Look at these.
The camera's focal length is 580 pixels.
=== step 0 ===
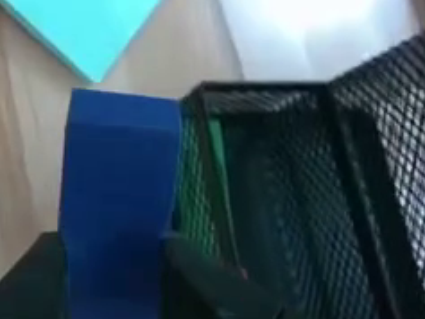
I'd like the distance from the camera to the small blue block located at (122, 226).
~10.0 centimetres.
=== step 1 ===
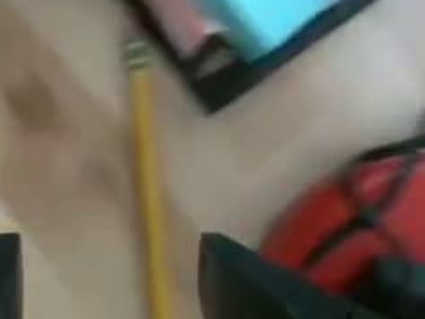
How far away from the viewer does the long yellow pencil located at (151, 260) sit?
~23.3 centimetres.
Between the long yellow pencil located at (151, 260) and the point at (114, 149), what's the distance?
~4.7 centimetres.
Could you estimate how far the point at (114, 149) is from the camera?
~23.8 centimetres.
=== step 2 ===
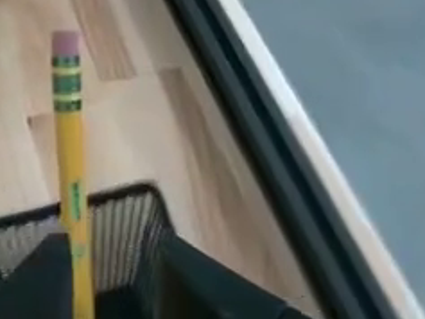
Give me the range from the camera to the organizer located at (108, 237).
~18.2 centimetres.
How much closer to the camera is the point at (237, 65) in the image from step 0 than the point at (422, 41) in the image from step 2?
129.6 centimetres.
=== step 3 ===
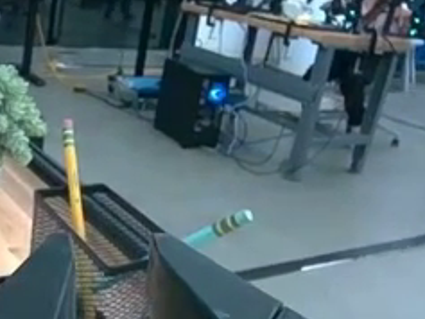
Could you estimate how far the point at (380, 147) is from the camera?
~455.7 centimetres.
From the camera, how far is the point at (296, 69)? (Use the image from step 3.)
~379.3 centimetres.
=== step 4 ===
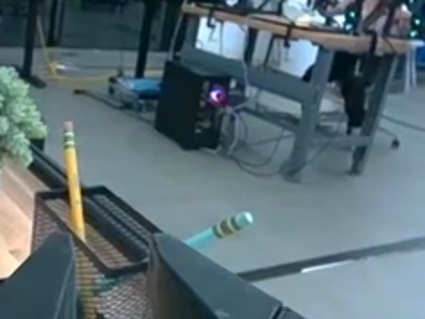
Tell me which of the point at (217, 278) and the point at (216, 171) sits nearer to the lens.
The point at (217, 278).
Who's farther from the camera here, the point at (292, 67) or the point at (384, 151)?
The point at (384, 151).
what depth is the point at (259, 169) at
~355.6 centimetres.
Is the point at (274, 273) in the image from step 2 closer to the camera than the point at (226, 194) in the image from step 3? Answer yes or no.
Yes.
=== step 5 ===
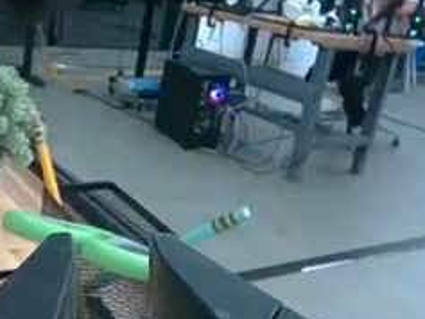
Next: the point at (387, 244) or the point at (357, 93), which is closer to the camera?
The point at (387, 244).
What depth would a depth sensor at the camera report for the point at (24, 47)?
~472.0 centimetres.
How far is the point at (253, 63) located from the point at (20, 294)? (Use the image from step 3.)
~364.3 centimetres.
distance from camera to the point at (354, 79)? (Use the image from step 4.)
~378.9 centimetres.
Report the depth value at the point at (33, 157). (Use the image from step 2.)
~27.4 centimetres.
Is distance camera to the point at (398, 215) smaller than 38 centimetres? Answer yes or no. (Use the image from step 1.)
Yes.
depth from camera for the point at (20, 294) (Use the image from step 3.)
~7.4 centimetres.
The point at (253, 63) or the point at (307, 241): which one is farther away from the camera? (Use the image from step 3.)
The point at (253, 63).
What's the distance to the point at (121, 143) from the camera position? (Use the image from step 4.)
~348.3 centimetres.
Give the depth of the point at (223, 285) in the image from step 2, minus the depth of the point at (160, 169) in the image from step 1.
-15.7 centimetres.
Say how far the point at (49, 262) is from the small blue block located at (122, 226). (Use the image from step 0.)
~1.7 centimetres.
